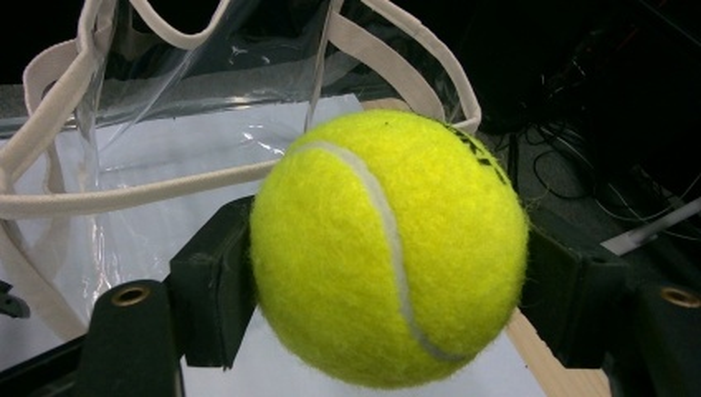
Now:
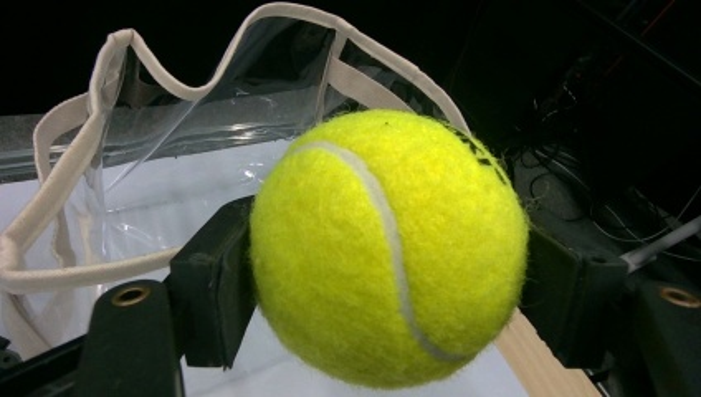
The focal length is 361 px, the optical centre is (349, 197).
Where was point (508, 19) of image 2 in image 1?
out of view
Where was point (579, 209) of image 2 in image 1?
[582, 187]
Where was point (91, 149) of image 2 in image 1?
[82, 87]
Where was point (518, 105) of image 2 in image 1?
[525, 79]
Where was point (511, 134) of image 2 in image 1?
[517, 110]
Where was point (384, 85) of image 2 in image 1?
[384, 40]
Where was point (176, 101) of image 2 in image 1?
[170, 51]
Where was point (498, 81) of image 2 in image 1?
[505, 54]
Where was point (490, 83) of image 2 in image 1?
[497, 56]
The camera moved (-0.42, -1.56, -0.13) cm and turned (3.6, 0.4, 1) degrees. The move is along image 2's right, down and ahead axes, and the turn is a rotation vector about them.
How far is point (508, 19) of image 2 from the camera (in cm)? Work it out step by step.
In image 1: out of view, so can't triangulate
Depth by eye ≈ 122.2 cm
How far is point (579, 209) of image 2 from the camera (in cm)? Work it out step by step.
In image 1: (582, 187)
Lens distortion: small
With the camera's turn undone = (582, 187) rotated by (-3.6, -0.4, -1) degrees = (578, 206)
Parallax in y = 206 − 209 = -3 px, too small to triangulate
Depth by eye ≈ 154.5 cm
